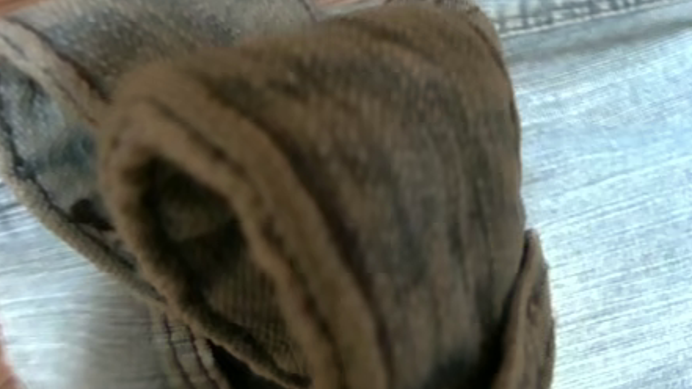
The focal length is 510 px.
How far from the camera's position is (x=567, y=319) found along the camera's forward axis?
19.4 cm

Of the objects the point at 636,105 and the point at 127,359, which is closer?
the point at 636,105

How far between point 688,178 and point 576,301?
64mm

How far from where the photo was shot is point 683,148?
0.597ft

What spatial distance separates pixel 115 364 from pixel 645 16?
0.24 m

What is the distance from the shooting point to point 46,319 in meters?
0.20

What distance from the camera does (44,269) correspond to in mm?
201

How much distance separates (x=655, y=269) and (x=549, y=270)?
4.3cm

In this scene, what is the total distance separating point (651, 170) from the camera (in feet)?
0.60

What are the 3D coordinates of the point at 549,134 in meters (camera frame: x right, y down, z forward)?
(0.076, -0.022, 0.183)

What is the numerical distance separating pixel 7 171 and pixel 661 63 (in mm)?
239

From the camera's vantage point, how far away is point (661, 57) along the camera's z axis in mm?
176

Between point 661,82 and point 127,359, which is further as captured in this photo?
point 127,359

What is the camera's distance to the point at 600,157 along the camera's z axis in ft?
0.60

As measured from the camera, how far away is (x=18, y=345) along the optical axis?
8.15 inches

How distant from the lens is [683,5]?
17.4 centimetres

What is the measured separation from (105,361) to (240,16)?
139mm

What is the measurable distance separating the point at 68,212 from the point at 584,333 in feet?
0.66

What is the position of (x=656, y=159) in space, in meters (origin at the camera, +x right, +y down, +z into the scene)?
(0.118, -0.013, 0.183)

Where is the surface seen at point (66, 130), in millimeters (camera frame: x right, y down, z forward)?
(-97, -22, 187)
